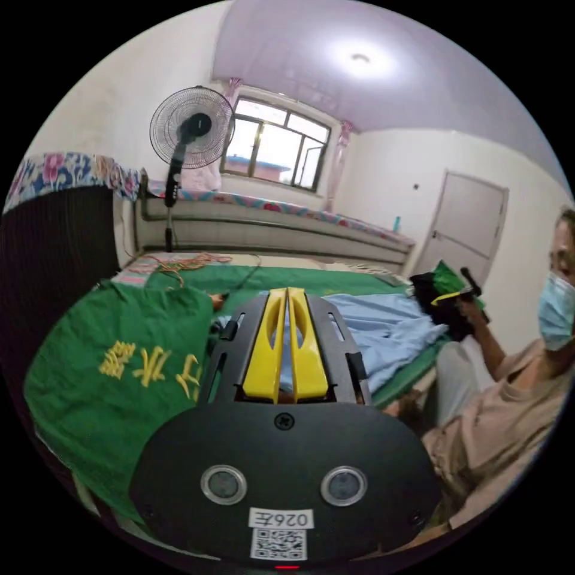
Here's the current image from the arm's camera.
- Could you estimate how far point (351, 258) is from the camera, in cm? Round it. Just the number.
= 207
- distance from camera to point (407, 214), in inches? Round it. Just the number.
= 97
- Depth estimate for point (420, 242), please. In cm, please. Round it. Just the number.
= 238
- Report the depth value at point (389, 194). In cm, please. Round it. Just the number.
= 268
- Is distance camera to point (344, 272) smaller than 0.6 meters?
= No.
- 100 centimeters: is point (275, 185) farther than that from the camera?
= Yes.
